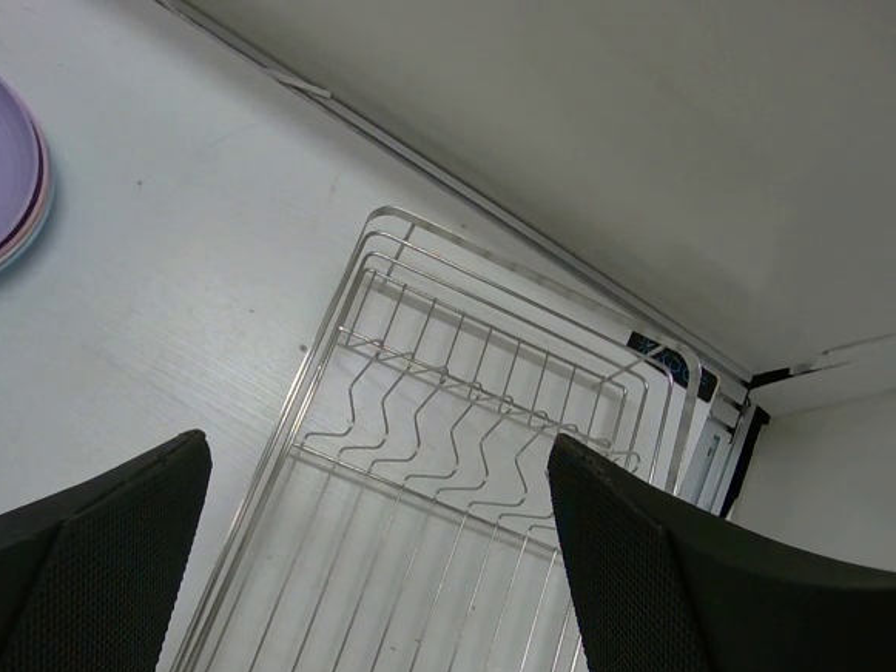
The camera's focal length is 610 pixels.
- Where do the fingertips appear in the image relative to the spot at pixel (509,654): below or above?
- In the image, the fingertips are above the spot at pixel (509,654).
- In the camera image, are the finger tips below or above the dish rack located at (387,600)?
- The finger tips appear above the dish rack located at (387,600) in the camera image.
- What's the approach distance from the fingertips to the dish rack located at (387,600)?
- I'd say 9.4 cm.
